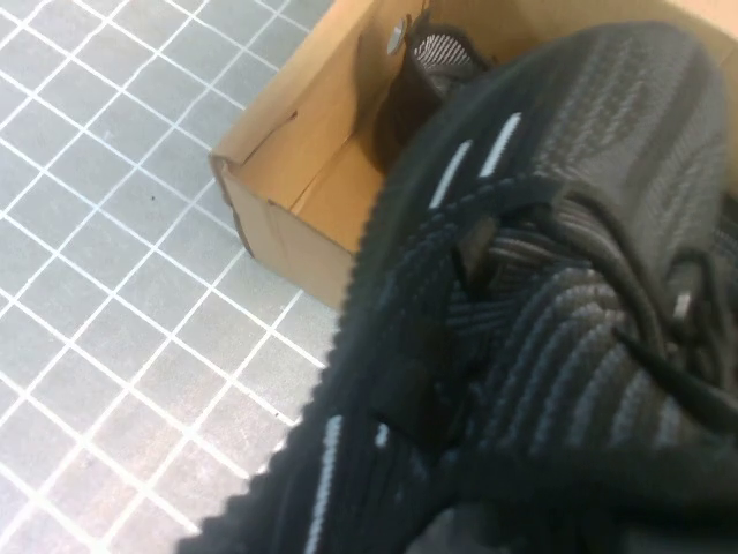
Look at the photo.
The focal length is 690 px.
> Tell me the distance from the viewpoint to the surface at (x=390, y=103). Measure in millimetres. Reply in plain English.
The surface at (x=390, y=103) lies at roughly 443 millimetres from the camera.
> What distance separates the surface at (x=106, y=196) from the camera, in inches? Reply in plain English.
The surface at (x=106, y=196) lies at roughly 18.5 inches from the camera.
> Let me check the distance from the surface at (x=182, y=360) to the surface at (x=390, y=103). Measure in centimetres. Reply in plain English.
Going straight from the surface at (x=182, y=360) to the surface at (x=390, y=103) covers 20.8 centimetres.
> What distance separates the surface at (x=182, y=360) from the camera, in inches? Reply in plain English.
Looking through the camera, the surface at (x=182, y=360) is about 17.0 inches away.
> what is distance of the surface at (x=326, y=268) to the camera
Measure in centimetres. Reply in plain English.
In camera coordinates, the surface at (x=326, y=268) has a depth of 36.0 centimetres.
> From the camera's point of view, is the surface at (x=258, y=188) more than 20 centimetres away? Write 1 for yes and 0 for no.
1
